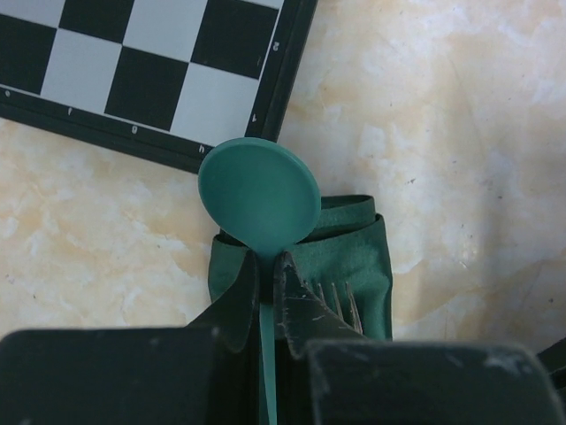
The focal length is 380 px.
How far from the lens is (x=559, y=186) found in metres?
0.19

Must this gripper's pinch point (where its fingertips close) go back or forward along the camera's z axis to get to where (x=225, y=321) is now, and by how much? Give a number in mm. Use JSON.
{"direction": "back", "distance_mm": 67}

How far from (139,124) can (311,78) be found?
0.09 metres

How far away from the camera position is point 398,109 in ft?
0.65

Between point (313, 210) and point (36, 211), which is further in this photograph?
point (36, 211)

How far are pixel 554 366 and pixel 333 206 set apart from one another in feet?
0.36

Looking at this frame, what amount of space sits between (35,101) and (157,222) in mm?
86

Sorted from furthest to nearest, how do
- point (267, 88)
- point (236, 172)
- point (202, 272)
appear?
point (202, 272)
point (267, 88)
point (236, 172)

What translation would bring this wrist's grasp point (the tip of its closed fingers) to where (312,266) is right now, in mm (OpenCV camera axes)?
(19, 7, 41)

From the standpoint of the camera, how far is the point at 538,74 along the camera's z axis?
7.66 inches

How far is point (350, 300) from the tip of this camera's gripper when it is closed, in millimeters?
63

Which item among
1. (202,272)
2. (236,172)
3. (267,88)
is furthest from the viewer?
(202,272)

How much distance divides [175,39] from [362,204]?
12.2 centimetres

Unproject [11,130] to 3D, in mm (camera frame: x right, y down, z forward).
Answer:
(-154, -46, 209)

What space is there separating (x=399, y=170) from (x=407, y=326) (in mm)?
80

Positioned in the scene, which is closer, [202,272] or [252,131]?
[252,131]

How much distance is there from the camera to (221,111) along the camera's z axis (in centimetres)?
18.2

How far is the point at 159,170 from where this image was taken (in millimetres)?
205

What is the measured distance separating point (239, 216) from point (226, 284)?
0.227 ft

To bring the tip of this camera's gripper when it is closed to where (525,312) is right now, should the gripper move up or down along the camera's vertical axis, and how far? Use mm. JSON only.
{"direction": "down", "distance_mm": 31}

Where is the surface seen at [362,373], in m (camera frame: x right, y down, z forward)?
(0.006, 0.013, 0.031)

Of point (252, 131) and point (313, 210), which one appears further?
point (252, 131)

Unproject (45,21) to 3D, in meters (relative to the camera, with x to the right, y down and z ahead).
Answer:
(-0.121, -0.097, 0.188)

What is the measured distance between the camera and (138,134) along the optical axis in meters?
0.18

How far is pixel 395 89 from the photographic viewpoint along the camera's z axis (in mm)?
198

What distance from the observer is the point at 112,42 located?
0.610ft

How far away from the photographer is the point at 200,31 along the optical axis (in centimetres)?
18.3
